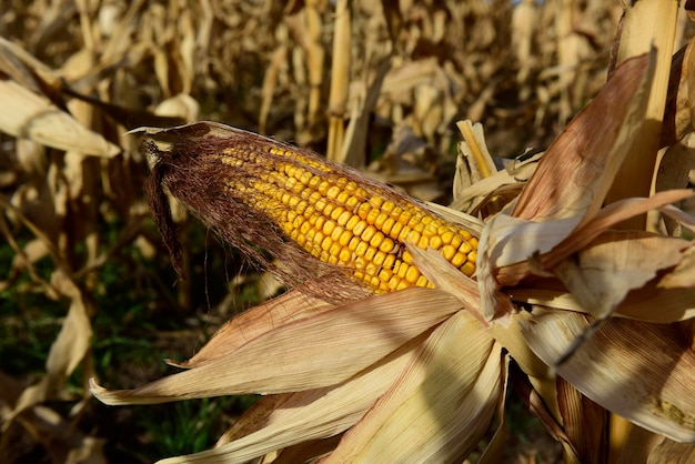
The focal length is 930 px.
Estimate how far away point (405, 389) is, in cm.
44.9
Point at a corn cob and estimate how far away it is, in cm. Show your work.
Position in the image: (323, 210)
Endpoints: (161, 154), (474, 268)
Span in pixels = √((474 - 161)² + (268 - 154)²) = 333 px
Actual span ≈ 18.0 cm
Distance from the camera = focal length × actual span / span in pixels = 930 × 18.0 / 333 = 50.3 cm
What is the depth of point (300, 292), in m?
0.521
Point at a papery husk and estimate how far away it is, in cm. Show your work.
Position in the image: (304, 351)
Endpoints: (98, 397), (457, 304)
Span in pixels = √((457 - 98)² + (397 - 304)²) = 371 px
Actual span ≈ 18.5 cm
Distance from the camera = focal length × actual span / span in pixels = 930 × 18.5 / 371 = 46.4 cm
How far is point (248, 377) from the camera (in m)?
0.461
